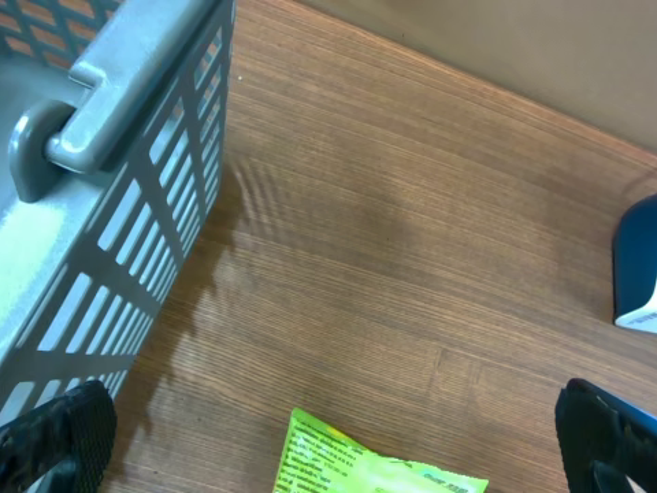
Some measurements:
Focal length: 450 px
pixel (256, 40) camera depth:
44.2cm
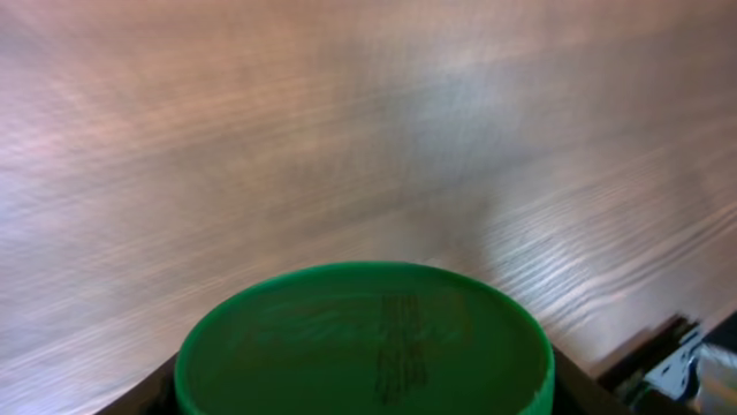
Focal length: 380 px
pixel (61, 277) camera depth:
18.7cm
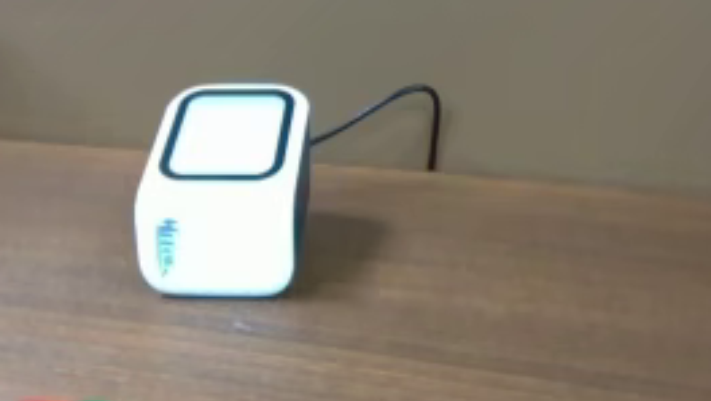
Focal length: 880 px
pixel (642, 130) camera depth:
60.1cm
